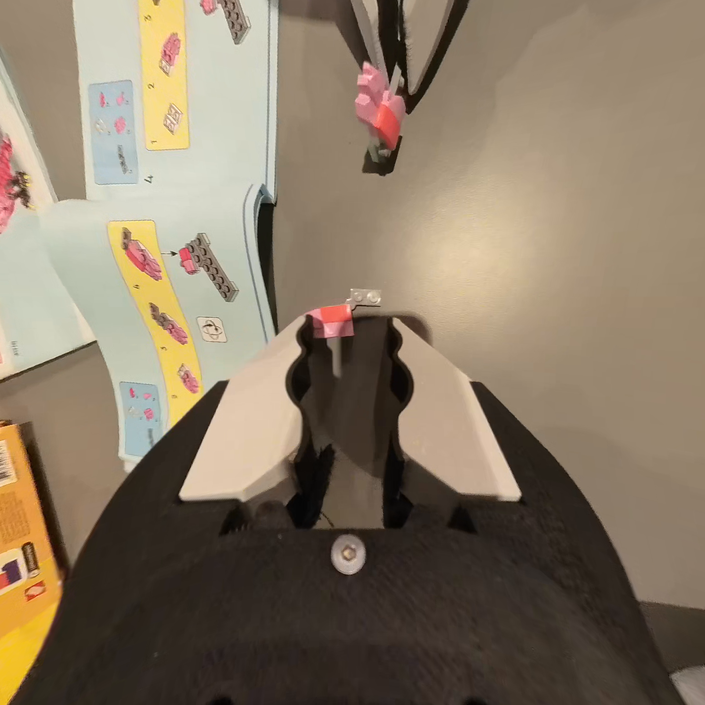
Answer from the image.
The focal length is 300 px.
<question>Is distance camera to the spot at pixel (x=690, y=489) smaller than 70 millimetres? Return a boolean.</question>
<answer>False</answer>
<question>Depth of the spot at pixel (x=4, y=521) from the viewer, in millimeters? Answer in a sentence.</question>
<answer>The depth of the spot at pixel (x=4, y=521) is 218 millimetres.</answer>
<question>Please give distance of the spot at pixel (x=427, y=333) from the spot at pixel (x=4, y=521). In millimeters, please. Answer in a sentence.</question>
<answer>The spot at pixel (x=4, y=521) lies at a distance from the spot at pixel (x=427, y=333) of about 331 millimetres.</answer>
<question>I want the one farther from the camera, the spot at pixel (x=74, y=373) or the spot at pixel (x=495, y=236). Answer in a sentence.</question>
<answer>Comparing how far the spot at pixel (x=74, y=373) and the spot at pixel (x=495, y=236) are from the camera, the farther is the spot at pixel (x=74, y=373).</answer>
<question>please estimate depth for the spot at pixel (x=648, y=193)
In millimeters, please. Answer in a sentence.</question>
<answer>Measured from the camera, the spot at pixel (x=648, y=193) is 124 millimetres away.</answer>
<question>Estimate the distance that separates the spot at pixel (x=158, y=445) and the spot at pixel (x=74, y=373). In millimeters, please. Answer in a sentence.</question>
<answer>The distance separating the spot at pixel (x=158, y=445) and the spot at pixel (x=74, y=373) is roughly 208 millimetres.</answer>
<question>Estimate how far from the lens the spot at pixel (x=158, y=445) is. In millimeters, please. Answer in a sentence.</question>
<answer>From the viewpoint of this photo, the spot at pixel (x=158, y=445) is 73 millimetres away.</answer>
<question>What's the range from the camera to the spot at pixel (x=427, y=333), in millimeters? Answer in a sentence.</question>
<answer>The estimated depth of the spot at pixel (x=427, y=333) from the camera is 154 millimetres.</answer>
